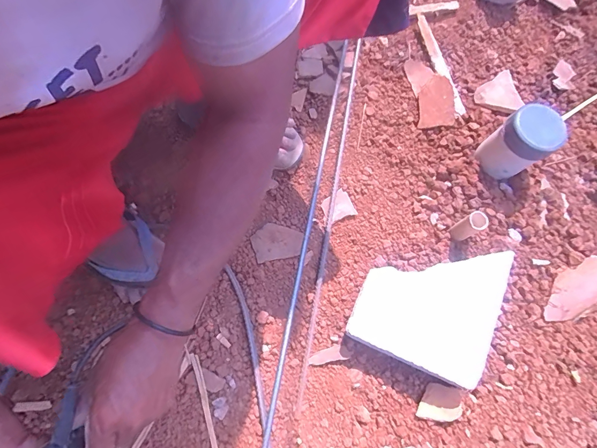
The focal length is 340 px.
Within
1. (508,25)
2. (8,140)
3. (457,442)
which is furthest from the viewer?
(508,25)

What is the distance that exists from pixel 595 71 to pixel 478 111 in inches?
11.54

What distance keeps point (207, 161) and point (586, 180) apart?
2.414 ft

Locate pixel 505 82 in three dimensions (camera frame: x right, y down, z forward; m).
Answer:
(0.445, -0.304, 0.729)

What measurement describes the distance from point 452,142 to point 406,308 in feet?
1.200

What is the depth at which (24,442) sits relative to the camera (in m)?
0.318

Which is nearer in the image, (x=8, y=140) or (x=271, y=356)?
(x=8, y=140)

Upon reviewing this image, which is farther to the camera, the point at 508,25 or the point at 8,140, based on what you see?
the point at 508,25

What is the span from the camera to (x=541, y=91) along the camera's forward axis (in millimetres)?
722

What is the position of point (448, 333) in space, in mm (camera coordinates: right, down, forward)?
(222, 161, 501)

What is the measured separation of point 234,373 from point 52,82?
1.574ft

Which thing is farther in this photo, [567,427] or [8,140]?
[567,427]

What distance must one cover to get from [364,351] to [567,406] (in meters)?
0.322

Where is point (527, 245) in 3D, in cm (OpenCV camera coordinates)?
(41.1, 3.9, 60.7)

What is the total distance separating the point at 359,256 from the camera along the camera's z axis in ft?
2.033

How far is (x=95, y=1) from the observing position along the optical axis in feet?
0.608

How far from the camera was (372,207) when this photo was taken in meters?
0.652

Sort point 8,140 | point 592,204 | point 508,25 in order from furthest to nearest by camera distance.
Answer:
point 508,25 → point 592,204 → point 8,140

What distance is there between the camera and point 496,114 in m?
0.695

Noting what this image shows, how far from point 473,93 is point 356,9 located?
0.473 meters

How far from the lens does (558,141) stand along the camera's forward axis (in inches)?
21.63

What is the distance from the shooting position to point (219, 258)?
0.335 meters

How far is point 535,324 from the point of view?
567mm
